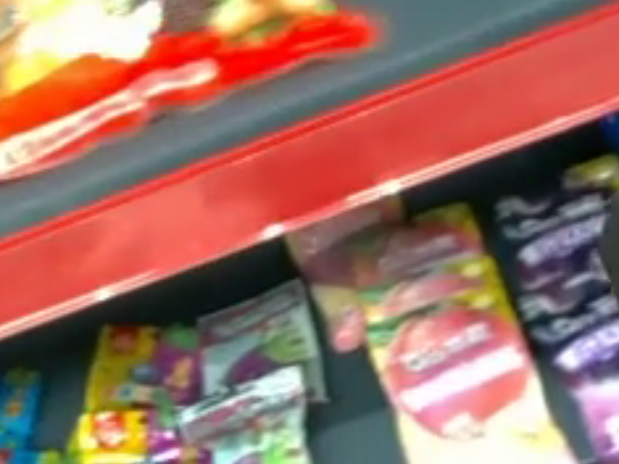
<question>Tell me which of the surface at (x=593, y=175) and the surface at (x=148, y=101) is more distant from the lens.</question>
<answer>surface at (x=593, y=175)</answer>
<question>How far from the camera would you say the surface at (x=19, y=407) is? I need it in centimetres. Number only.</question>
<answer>75.9</answer>
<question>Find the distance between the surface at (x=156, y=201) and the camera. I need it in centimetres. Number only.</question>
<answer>34.0</answer>
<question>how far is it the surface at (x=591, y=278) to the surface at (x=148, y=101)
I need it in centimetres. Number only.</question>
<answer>46.8</answer>
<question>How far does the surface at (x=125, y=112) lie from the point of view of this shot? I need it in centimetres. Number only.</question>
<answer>35.2</answer>
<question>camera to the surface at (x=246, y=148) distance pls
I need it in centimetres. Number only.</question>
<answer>33.7</answer>
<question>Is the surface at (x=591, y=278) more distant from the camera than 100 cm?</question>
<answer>no</answer>
